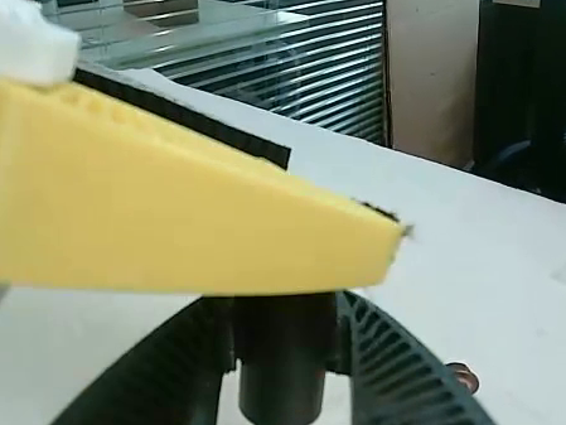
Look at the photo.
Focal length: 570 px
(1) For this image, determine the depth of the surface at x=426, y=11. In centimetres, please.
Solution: 145.6 centimetres.
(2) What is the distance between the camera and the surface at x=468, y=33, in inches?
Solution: 64.3 inches.
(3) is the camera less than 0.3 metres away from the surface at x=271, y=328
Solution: Yep.
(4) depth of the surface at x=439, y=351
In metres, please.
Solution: 0.313 metres.
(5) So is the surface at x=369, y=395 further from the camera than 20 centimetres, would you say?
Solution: Nope.
